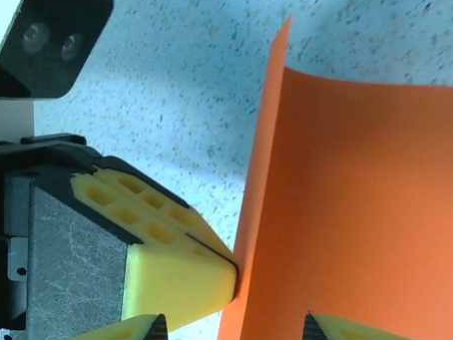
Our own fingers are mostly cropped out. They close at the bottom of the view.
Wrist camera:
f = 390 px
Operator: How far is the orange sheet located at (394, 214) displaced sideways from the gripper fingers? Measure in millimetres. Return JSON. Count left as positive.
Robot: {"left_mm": -67}
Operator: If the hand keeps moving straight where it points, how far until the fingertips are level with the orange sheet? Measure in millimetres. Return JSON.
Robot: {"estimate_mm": 72}
